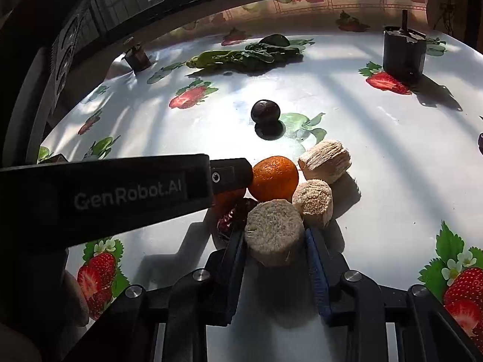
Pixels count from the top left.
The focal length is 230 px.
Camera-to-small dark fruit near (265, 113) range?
It's about 198 millimetres away.
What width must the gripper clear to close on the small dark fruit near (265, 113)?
I'd estimate 27 millimetres.
